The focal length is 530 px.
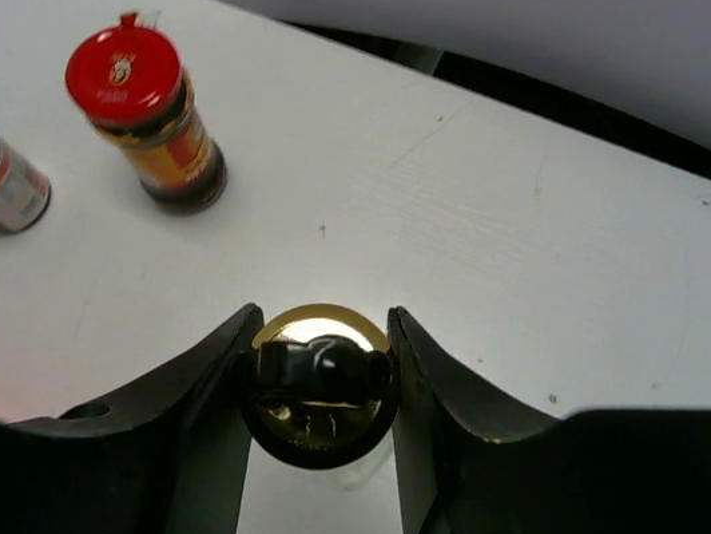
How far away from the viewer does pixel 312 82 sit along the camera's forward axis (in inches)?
17.76

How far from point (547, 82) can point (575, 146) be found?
7.6cm

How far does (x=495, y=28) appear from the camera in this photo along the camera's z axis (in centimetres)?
43.5

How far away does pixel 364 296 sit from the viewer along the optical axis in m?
0.39

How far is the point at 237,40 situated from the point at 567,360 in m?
0.39

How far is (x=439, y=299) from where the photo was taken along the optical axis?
1.279ft

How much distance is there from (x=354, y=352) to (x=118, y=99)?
9.72 inches

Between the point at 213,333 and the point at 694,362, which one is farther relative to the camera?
the point at 694,362

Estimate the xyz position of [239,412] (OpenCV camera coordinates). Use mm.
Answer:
(-25, 31, 113)

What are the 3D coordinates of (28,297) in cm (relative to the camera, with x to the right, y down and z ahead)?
(-24.7, 2.3, 39.0)

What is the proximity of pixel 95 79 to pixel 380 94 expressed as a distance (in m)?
0.23

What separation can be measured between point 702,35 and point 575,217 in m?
0.15

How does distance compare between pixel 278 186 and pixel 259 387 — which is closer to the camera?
pixel 259 387

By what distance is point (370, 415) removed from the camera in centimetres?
11.4

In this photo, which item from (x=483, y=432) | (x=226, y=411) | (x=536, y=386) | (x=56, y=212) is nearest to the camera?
(x=483, y=432)

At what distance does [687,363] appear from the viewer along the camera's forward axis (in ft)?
1.23

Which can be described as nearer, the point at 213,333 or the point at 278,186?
the point at 213,333

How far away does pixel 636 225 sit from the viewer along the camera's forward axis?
409mm

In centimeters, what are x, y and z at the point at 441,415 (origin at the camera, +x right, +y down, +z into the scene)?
(1.2, 2.1, 7.6)

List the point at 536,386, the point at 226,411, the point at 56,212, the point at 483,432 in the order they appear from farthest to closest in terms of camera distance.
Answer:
the point at 56,212 → the point at 536,386 → the point at 226,411 → the point at 483,432

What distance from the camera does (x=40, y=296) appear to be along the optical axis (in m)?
0.39

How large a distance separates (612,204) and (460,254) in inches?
5.18

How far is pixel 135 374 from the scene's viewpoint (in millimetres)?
371
